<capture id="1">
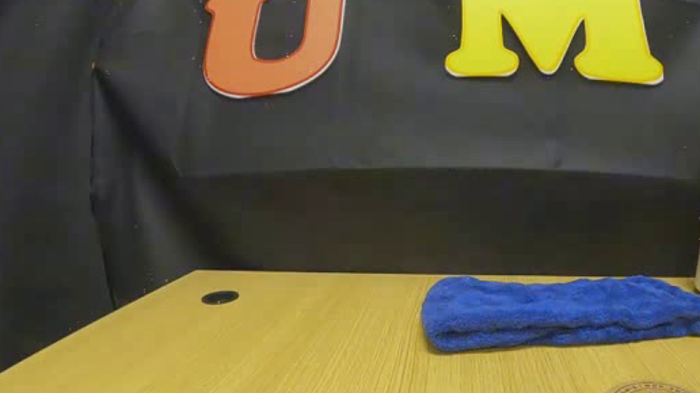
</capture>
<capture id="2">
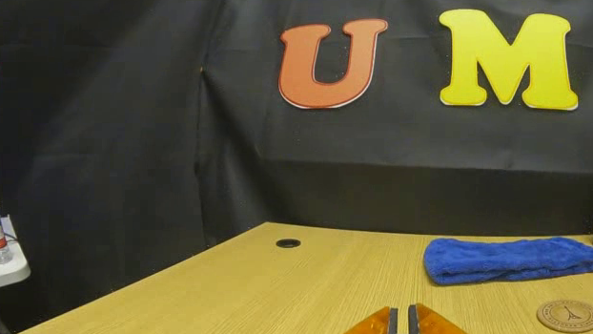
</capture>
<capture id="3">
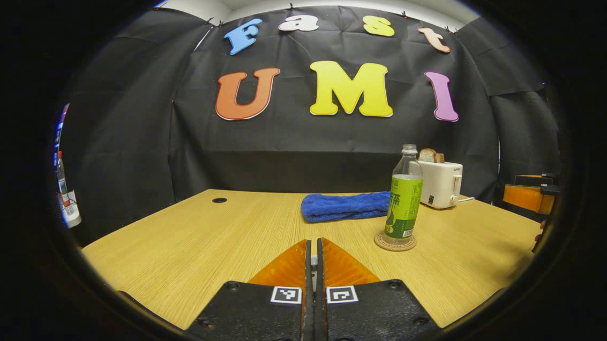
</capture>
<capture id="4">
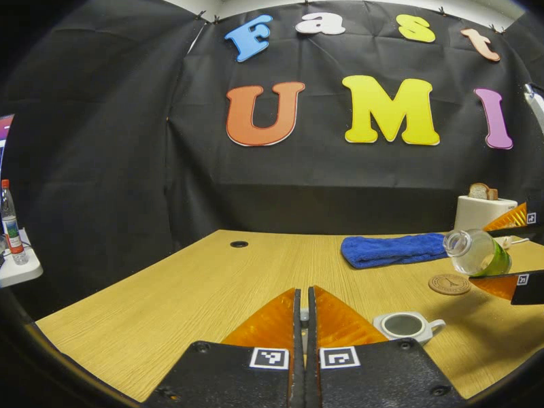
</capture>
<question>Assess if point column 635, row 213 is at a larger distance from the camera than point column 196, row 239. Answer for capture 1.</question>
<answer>no</answer>
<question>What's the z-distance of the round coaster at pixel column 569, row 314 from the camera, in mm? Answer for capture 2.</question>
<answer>213 millimeters</answer>
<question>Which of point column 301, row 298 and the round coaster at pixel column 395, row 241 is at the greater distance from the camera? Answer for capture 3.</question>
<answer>the round coaster at pixel column 395, row 241</answer>
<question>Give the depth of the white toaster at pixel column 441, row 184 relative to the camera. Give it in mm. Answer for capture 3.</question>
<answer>372 millimeters</answer>
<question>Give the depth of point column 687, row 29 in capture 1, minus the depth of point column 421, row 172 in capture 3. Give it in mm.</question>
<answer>245 millimeters</answer>
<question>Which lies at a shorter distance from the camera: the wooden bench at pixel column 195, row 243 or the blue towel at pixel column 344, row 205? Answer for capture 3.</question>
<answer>the wooden bench</answer>
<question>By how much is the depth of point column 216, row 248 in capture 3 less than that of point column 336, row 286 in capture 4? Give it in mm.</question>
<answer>102 millimeters</answer>
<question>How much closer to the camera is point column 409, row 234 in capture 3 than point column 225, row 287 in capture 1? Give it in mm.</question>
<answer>395 millimeters</answer>
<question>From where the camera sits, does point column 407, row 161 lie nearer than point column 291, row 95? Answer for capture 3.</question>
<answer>yes</answer>
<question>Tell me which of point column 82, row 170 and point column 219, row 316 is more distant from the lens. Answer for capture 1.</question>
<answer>point column 82, row 170</answer>
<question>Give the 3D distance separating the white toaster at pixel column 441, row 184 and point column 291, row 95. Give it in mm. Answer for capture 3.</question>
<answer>651 millimeters</answer>
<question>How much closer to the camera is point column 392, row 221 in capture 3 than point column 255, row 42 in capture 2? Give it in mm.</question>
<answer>612 millimeters</answer>
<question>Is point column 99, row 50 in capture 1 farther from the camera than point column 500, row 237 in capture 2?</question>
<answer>yes</answer>
